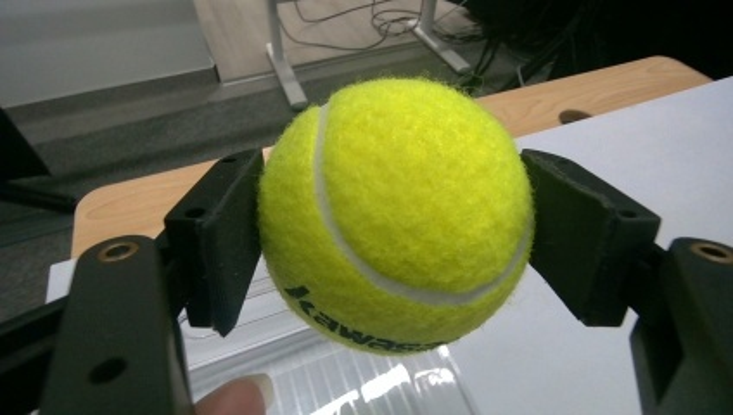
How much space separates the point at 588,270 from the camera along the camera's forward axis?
8.2 centimetres

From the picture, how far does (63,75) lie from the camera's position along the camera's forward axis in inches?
57.06

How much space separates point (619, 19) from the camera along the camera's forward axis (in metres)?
1.326

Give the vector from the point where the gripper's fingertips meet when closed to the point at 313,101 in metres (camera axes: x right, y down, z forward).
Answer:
(-0.228, -0.446, 1.477)

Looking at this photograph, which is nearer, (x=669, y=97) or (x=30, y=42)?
(x=669, y=97)

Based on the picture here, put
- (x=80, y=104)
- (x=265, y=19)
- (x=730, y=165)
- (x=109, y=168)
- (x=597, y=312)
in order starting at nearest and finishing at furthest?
(x=597, y=312) → (x=730, y=165) → (x=109, y=168) → (x=80, y=104) → (x=265, y=19)

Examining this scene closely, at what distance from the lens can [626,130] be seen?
415mm

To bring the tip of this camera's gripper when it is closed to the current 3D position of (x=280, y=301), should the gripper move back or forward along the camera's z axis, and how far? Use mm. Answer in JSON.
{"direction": "forward", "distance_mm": 156}

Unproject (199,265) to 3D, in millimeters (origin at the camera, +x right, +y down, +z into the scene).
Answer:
(-33, 12, 75)

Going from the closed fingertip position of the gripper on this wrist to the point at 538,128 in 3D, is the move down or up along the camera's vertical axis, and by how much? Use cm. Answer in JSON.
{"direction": "up", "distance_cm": 9.0}

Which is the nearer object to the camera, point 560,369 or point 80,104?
point 560,369

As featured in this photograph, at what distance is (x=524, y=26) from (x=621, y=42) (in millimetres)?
471

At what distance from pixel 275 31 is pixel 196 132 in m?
0.577

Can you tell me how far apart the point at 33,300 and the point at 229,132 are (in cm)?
78.5

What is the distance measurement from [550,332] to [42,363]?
275 millimetres

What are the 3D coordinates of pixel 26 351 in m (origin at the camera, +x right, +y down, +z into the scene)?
(-0.058, 0.025, 0.064)

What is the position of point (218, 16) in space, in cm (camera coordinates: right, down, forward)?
(-82.4, -106.6, 207.6)

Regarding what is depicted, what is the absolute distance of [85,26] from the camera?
53.83 inches

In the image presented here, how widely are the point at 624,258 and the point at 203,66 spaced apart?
6.004 ft

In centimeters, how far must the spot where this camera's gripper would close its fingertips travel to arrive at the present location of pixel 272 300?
18.6

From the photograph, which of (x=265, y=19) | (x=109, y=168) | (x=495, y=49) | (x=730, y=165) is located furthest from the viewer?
(x=265, y=19)

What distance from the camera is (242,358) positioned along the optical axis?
0.777 ft

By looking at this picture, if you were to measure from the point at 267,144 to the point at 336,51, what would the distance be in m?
0.750

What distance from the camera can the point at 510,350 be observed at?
0.821ft

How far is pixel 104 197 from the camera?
0.357 meters

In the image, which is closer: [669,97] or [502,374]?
[502,374]

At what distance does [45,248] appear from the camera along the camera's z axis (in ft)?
3.481
